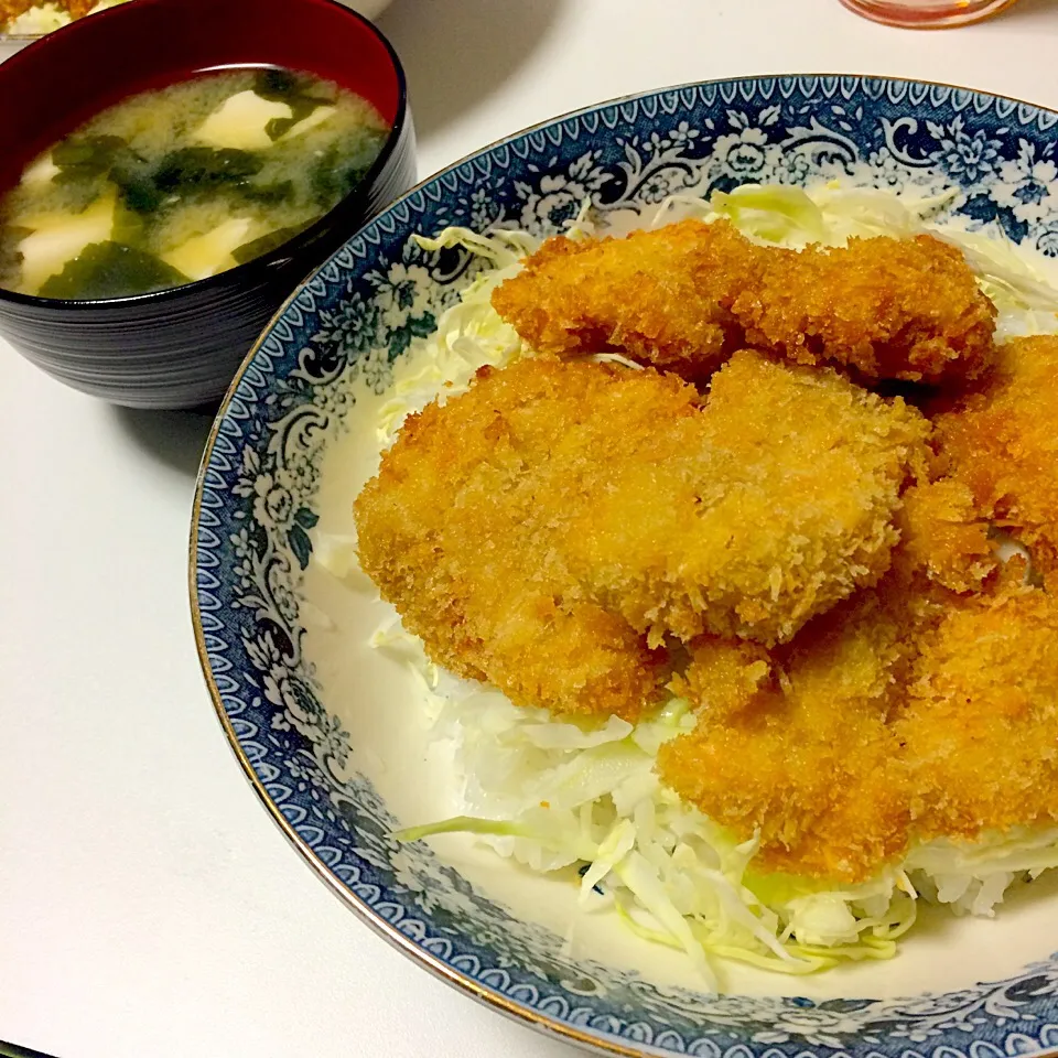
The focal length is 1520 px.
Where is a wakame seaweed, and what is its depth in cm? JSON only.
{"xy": [111, 273], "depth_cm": 41.4}
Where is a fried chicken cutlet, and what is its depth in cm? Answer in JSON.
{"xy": [628, 516], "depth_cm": 32.1}
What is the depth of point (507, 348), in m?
0.400
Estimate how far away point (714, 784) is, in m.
0.314
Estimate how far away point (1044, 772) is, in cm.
30.7
